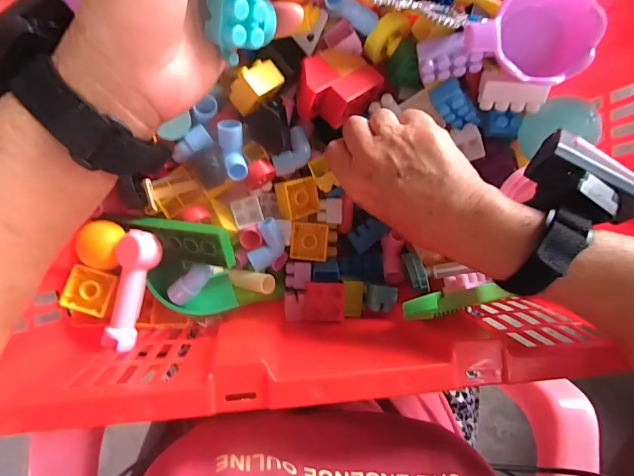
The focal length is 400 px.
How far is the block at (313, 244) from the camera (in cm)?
36.2
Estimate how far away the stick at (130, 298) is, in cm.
29.8
